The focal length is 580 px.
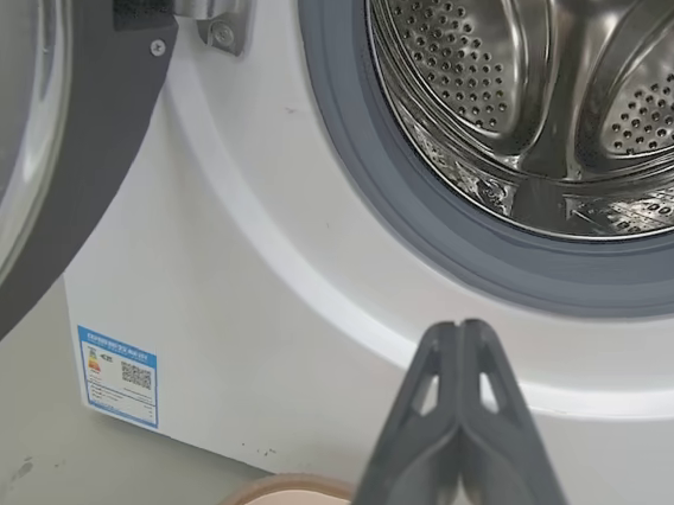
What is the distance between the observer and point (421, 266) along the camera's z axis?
1.315 feet

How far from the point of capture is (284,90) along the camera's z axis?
14.37 inches

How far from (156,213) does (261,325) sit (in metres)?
0.104

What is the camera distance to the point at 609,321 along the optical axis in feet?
1.219

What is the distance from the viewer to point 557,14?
0.624 meters

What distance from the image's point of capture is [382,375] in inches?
17.36

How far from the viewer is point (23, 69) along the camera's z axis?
0.635 ft

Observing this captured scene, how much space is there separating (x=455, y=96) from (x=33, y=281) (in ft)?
1.736

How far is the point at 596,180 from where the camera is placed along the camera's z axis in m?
0.695

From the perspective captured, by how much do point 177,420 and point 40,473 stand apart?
0.429 ft

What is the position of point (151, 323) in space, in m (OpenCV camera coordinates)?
(-0.141, 0.057, 0.492)

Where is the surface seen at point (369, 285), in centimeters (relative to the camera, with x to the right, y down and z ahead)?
(2.3, 2.4, 42.4)

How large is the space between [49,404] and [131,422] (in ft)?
0.312

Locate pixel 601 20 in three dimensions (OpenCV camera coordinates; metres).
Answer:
(0.283, -0.255, 0.612)

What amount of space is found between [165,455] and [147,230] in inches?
10.78

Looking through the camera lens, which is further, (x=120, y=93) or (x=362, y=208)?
(x=362, y=208)

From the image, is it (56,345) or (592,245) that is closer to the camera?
(592,245)

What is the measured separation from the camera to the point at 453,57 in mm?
695

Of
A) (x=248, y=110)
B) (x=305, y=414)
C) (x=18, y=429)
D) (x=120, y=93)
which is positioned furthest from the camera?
(x=18, y=429)

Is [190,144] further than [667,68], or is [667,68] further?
[667,68]

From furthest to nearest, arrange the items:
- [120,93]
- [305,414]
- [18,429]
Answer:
[18,429]
[305,414]
[120,93]

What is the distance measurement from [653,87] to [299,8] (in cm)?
48.4

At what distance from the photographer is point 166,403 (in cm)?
55.5
